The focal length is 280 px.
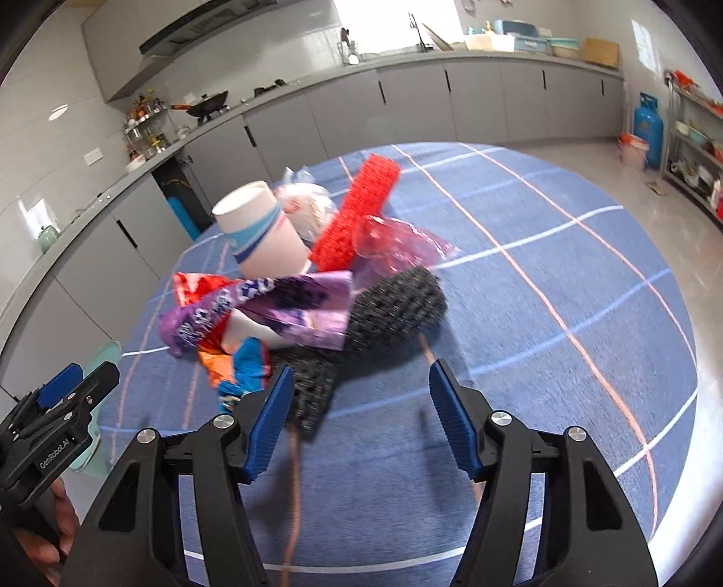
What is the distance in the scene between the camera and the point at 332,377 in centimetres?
15.3

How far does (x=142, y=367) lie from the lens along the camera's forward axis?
20.9 cm

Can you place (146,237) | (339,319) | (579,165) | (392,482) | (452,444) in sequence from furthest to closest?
(579,165) > (146,237) > (339,319) > (392,482) > (452,444)

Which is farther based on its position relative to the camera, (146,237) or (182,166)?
(182,166)

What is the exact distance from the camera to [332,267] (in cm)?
21.1

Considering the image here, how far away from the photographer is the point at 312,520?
0.342ft

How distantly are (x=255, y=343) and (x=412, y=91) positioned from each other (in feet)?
5.702

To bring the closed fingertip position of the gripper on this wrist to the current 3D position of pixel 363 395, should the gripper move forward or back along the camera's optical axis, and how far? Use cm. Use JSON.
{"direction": "forward", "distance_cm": 2.5}

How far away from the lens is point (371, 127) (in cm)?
145.2

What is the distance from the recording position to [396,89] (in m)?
1.291

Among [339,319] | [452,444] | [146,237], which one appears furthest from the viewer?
[146,237]

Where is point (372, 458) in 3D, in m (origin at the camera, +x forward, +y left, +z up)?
(0.125, -0.007, -0.083)

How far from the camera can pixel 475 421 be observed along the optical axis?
74mm

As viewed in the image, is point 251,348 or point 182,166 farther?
point 182,166

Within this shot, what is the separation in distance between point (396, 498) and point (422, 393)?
0.060 m

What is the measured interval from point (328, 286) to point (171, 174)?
1897mm

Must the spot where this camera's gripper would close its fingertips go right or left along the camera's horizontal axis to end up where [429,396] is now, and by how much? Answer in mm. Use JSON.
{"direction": "right", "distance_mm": 38}

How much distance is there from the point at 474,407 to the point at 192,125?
2338 millimetres

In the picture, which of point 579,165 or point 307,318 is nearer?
point 307,318

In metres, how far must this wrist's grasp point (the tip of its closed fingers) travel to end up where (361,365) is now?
0.039

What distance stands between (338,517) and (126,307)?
1.076 metres

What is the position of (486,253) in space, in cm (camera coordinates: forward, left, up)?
(20.2, -10.2, 3.4)

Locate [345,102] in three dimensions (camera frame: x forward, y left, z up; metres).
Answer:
(1.322, 0.071, 1.116)

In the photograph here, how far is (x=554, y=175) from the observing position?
0.803 ft

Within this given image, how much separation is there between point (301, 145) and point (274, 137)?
0.566ft

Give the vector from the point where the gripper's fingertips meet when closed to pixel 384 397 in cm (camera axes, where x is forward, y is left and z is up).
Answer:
(2.1, -1.4, -2.0)

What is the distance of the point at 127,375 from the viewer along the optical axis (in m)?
0.202
